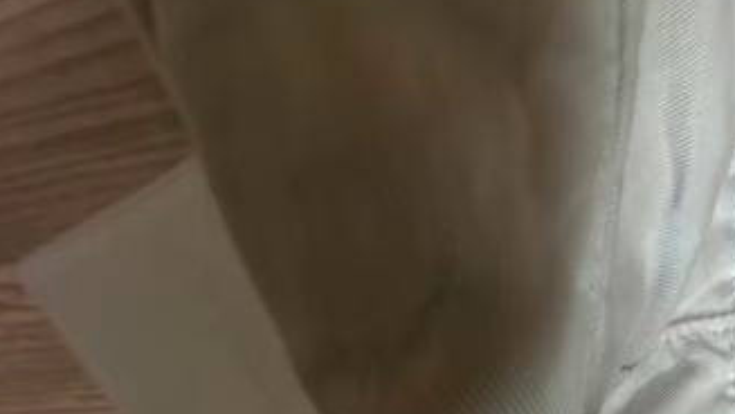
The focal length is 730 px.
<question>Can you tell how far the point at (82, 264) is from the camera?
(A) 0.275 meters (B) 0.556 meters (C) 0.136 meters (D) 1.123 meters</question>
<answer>(A) 0.275 meters</answer>
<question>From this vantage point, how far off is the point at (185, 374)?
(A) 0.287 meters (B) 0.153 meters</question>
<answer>(A) 0.287 meters</answer>
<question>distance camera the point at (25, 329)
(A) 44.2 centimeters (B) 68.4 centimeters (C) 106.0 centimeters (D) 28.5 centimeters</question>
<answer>(D) 28.5 centimeters</answer>
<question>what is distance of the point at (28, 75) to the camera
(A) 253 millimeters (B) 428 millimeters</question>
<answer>(A) 253 millimeters</answer>
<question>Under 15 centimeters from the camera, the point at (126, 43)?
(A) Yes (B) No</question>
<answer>(B) No</answer>
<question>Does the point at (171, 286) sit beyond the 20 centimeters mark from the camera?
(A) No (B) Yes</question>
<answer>(B) Yes</answer>
